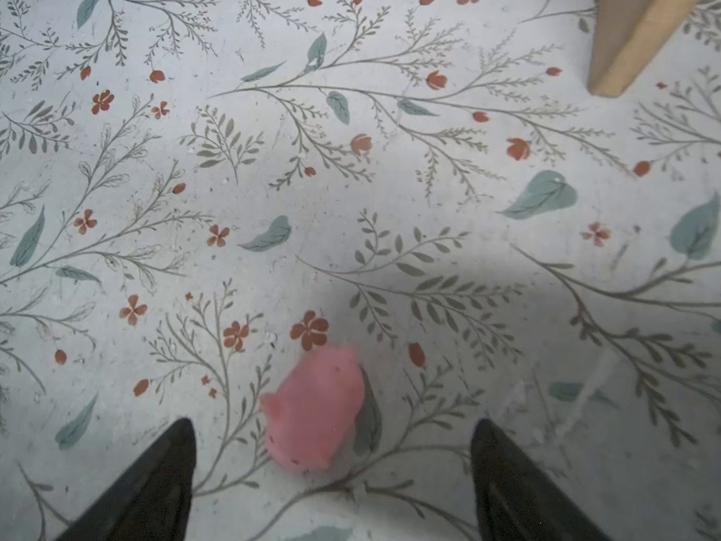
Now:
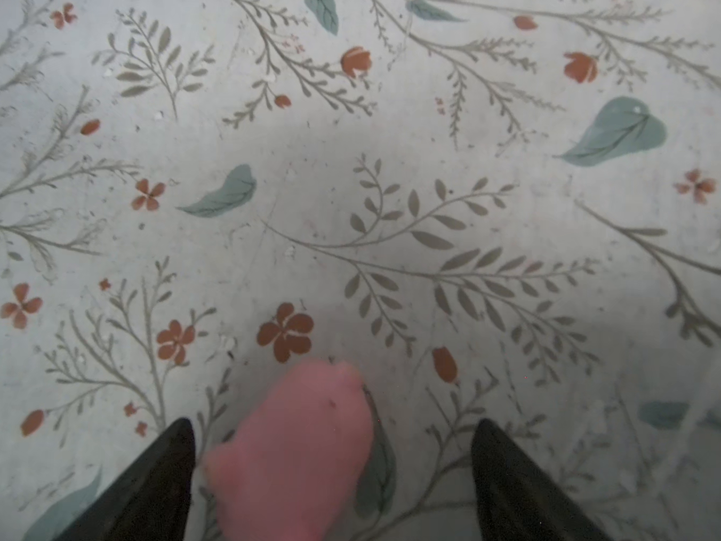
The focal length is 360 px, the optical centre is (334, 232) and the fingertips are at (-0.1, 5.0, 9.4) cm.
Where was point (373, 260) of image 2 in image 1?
[369, 282]
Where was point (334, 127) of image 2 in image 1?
[345, 190]
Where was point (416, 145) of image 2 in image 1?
[401, 204]
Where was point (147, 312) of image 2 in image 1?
[217, 315]
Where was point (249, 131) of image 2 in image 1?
[286, 192]
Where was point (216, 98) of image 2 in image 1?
[265, 169]
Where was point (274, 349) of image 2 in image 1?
[302, 342]
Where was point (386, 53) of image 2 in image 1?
[382, 138]
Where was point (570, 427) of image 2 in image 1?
[501, 398]
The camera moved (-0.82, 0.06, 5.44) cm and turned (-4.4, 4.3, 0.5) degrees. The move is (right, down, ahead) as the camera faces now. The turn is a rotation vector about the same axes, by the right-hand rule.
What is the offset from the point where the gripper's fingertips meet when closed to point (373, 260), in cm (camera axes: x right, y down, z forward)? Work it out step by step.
Same point in image 1: (369, 282)
Lens distortion: small
With the camera's turn undone = (369, 282) rotated by (4.4, -4.3, -0.5) degrees = (342, 254)
Disparity in x = 342 - 373 = -31 px
Pixels from centre = 342 - 334 = 8 px
Depth = (focal length * move right - pixels from centre * move ahead) / disparity = (360 * (-0.82) - 8 * 5.44) / (-31) = (-295.2 - 43.52) / (-31) = -338.72 / (-31) = 10.9 cm
Right of the camera = (x - centre x) * depth / focal length = (373 - 334) * 10.9 / 360 = 1.2 cm
Down from the camera = (y - centre y) * depth / focal length = (260 - 232) * 10.9 / 360 = 0.8 cm
From the fingertips = (right, down, depth) - fingertips = (1.2, 0.8, 10.9) - (-0.1, 5.0, 9.4) = (1.3, -4.2, 1.5) cm
Would the fingertips close on that exact spot? no
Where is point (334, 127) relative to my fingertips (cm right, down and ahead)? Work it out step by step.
Same point in image 1: (345, 190)
Lens distortion: small, but non-square pixels can throw off triangulation
Depth by eye ~ 12.7 cm
Right of the camera ~ 0.0 cm
Down from the camera ~ -3.5 cm
From the fingertips = (right, down, depth) - fingertips = (0.0, -3.5, 12.7) - (-0.1, 5.0, 9.4) = (0.1, -8.5, 3.3) cm
Would the fingertips close on that exact spot? no
